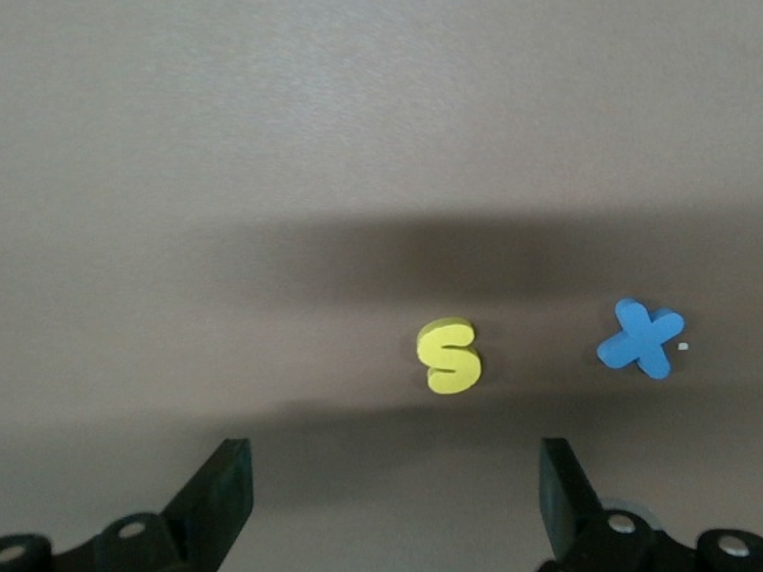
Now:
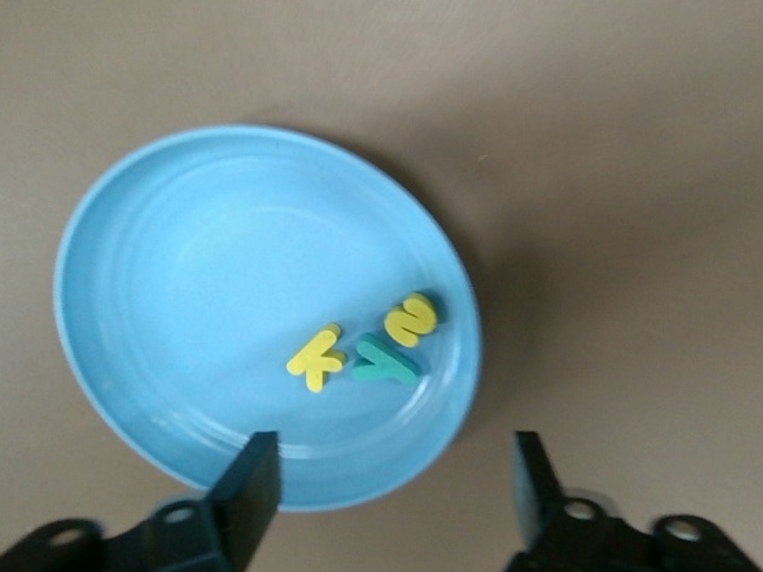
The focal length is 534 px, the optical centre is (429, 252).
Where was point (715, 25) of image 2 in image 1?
[81, 106]
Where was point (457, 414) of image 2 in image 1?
out of view
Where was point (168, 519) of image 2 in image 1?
on the gripper
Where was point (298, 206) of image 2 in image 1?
out of view
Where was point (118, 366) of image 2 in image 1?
out of view
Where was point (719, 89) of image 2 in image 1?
[77, 185]
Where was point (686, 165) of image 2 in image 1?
[26, 263]
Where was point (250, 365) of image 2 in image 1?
out of view
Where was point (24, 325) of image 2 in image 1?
out of view
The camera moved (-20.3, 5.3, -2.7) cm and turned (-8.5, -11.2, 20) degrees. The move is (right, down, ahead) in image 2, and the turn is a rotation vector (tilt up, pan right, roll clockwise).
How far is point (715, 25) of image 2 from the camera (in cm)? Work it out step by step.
Same point in image 1: (81, 106)
Lens distortion: small
Without the rotation = (81, 106) rotated by (8.5, 11.2, -20) degrees = (166, 143)
Shift in x = 166 − 715 = -549 px
Pixels from centre = 166 − 429 = -263 px
Depth = (focal length × move right − pixels from centre × move ahead) / shift = (534 × (-20.3) − (-263) × (-2.7)) / (-549) = (-10840.2 − 710.1) / (-549) = -11550.3 / (-549) = 21.0 cm
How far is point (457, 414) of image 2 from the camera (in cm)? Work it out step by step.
Same point in image 1: out of view, so can't triangulate
Estimated depth ≈ 24.9 cm
